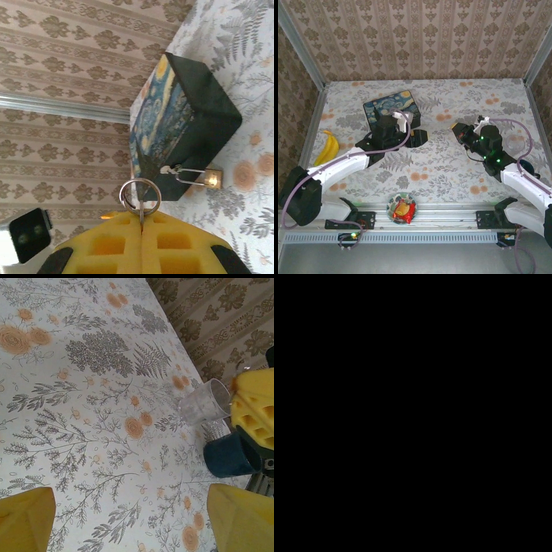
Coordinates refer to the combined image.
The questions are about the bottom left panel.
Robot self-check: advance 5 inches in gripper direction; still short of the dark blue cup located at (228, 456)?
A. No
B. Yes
B. Yes

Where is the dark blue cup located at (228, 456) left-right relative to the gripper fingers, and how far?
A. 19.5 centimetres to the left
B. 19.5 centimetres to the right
B. 19.5 centimetres to the right

